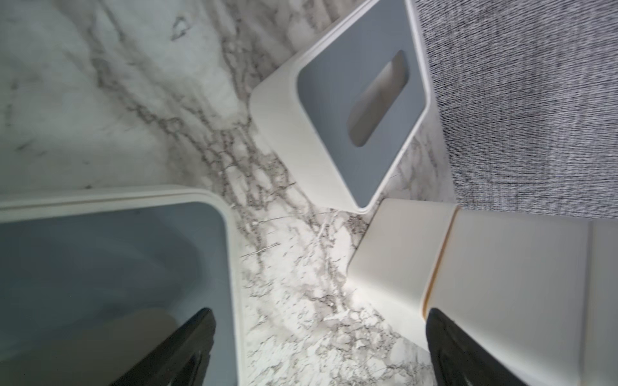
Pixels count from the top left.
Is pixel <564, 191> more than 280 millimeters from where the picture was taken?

yes

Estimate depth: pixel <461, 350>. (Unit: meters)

0.07 meters, roughly.

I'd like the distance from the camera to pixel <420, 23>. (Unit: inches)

Depth: 14 inches.

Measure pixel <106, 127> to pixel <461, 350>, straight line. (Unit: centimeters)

Approximately 19 centimeters.

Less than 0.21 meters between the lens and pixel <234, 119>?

yes

